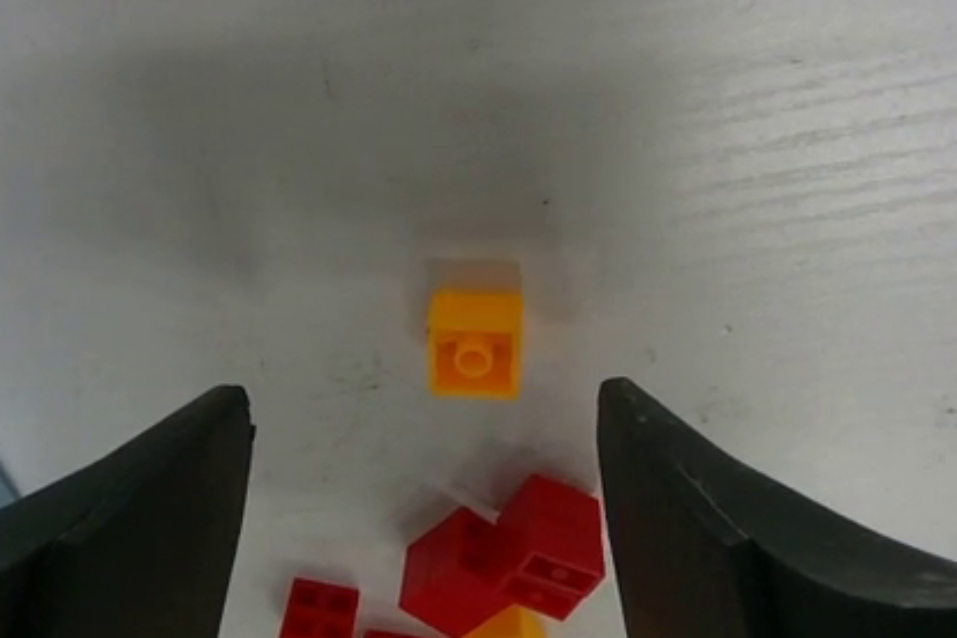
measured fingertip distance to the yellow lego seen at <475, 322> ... 17 mm.
